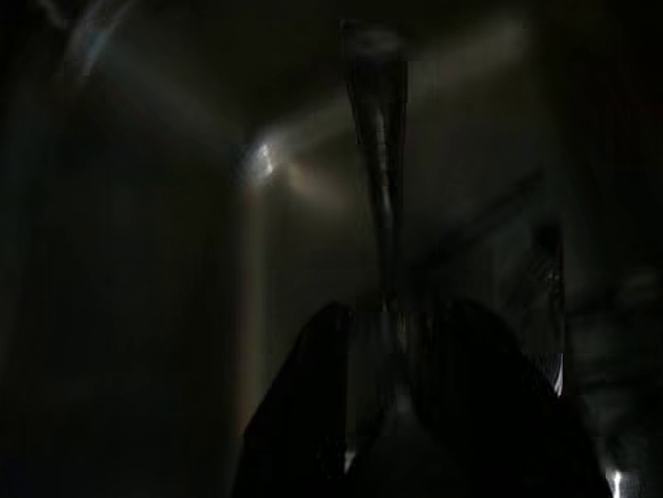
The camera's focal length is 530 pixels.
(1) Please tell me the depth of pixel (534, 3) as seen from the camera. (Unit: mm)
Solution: Its depth is about 370 millimetres.
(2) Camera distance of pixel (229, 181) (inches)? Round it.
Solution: 19 inches.
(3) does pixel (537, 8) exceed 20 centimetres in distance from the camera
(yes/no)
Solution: Yes
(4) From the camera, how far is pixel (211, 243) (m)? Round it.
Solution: Roughly 0.45 metres from the viewpoint.
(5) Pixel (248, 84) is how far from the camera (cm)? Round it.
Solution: Roughly 44 centimetres.
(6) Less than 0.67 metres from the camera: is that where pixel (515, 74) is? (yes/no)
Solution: Yes
